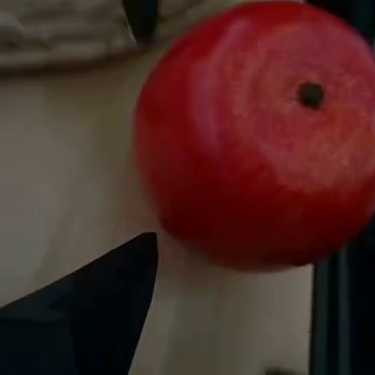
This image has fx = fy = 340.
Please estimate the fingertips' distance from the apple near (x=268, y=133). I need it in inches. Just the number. 1.7
